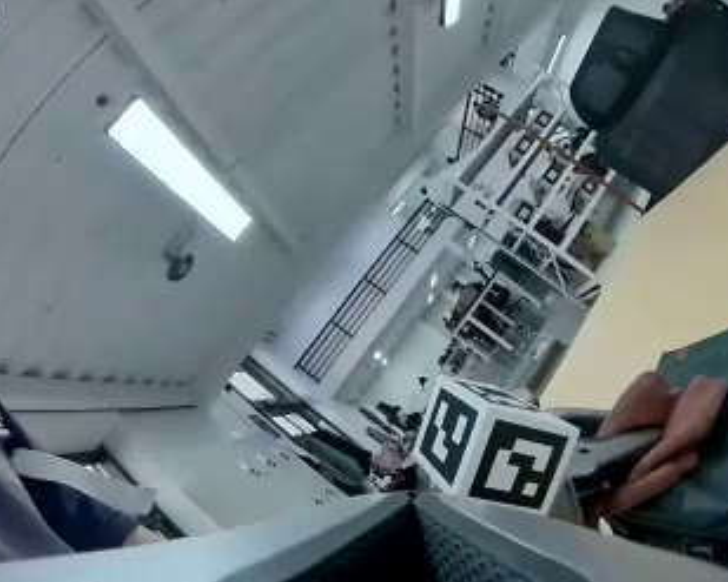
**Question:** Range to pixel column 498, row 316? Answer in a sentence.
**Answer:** That's 11.8 feet.

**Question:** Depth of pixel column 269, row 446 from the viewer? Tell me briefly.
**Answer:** Roughly 8.9 feet from the viewpoint.

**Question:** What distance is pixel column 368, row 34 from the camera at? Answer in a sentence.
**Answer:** It's 8.5 feet away.

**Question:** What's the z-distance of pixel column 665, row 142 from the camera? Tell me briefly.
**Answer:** Somewhere near 2.3 feet.

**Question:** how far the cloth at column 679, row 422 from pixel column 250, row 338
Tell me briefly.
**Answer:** Around 11.9 feet, point to point.

